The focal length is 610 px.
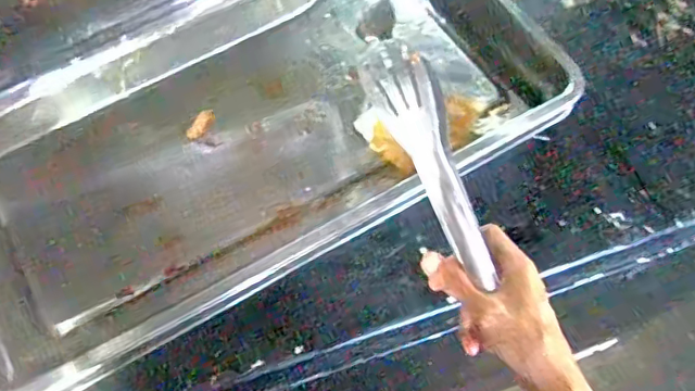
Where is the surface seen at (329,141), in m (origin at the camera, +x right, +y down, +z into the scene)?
(-0.018, -0.053, 0.601)

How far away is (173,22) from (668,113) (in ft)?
1.736

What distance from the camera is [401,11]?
0.675m

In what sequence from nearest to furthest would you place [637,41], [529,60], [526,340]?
[526,340]
[529,60]
[637,41]

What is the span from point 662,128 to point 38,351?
0.651m

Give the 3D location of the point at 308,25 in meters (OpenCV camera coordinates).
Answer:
(-0.042, -0.185, 0.669)

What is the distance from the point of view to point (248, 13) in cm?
57.3

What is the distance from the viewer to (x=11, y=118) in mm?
536

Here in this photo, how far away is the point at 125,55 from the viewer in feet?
1.825

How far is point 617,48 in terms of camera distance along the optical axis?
2.403 ft

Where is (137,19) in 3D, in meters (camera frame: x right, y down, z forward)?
(-0.187, -0.157, 0.547)

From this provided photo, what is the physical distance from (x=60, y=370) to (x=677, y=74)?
68.8 cm

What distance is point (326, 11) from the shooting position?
67.4 centimetres

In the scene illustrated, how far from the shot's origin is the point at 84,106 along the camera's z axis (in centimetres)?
56.0

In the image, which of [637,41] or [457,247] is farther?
[637,41]

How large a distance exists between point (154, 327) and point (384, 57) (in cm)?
32.3

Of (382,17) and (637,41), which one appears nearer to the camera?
(382,17)

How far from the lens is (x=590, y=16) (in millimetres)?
746

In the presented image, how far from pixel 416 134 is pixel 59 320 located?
1.119 ft

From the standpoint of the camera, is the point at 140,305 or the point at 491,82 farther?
the point at 491,82

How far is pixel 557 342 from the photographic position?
40.1cm

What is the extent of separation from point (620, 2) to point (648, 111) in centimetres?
13.8

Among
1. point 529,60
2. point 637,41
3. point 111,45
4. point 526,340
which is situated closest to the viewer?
point 526,340
